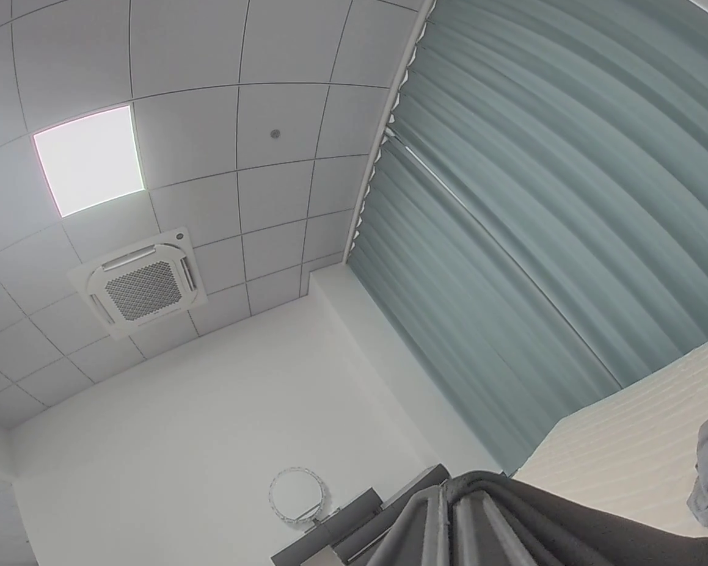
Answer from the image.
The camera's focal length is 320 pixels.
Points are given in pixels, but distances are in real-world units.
est. distance pixel (674, 519) to pixel (217, 162): 2.69 m
true distance pixel (560, 295) to pixel (447, 315): 1.05 m
lens-to-pixel (640, 257) distance: 1.14 m
nearer the camera, pixel (674, 519) or pixel (295, 345): pixel (674, 519)
pixel (217, 162) camera range: 2.12 m
distance camera to pixel (455, 203): 2.14 m
pixel (447, 315) depth (from camera): 2.52 m
pixel (560, 295) observed depth: 1.59 m
